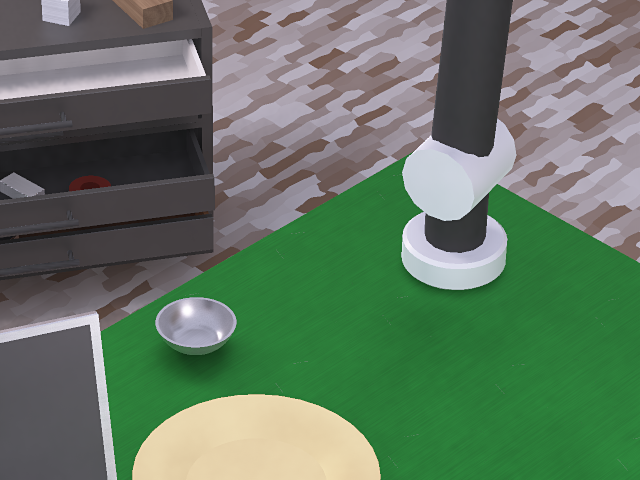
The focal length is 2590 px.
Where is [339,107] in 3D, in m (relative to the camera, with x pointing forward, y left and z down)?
(4.714, -0.036, -0.242)

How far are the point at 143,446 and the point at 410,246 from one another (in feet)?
1.347

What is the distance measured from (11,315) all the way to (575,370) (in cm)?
173.5

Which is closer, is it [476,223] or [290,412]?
[290,412]

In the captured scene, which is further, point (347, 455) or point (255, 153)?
point (255, 153)

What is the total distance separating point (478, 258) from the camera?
2.736 meters

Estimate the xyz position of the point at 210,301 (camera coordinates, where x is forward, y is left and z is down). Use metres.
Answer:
(2.681, 0.114, 0.064)

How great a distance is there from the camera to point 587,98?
475.5cm

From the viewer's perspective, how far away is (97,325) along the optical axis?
236.8 cm

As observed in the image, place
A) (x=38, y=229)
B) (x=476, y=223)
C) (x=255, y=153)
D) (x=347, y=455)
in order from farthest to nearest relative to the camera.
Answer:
(x=255, y=153) → (x=38, y=229) → (x=476, y=223) → (x=347, y=455)

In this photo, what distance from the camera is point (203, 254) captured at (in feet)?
14.257

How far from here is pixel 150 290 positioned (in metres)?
4.263

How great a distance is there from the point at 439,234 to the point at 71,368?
1.714 ft

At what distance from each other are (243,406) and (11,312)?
5.575 ft

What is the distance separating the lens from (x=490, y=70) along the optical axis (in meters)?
2.607

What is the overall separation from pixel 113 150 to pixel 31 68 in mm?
204

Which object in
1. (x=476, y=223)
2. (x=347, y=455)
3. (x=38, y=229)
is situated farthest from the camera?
(x=38, y=229)

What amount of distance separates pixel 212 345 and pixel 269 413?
10.8cm

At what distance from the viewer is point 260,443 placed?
8.321ft

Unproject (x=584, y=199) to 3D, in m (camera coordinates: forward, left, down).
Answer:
(4.496, -0.460, -0.070)

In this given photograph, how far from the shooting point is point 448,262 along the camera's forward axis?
272.9 cm

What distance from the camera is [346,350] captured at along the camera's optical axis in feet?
8.735
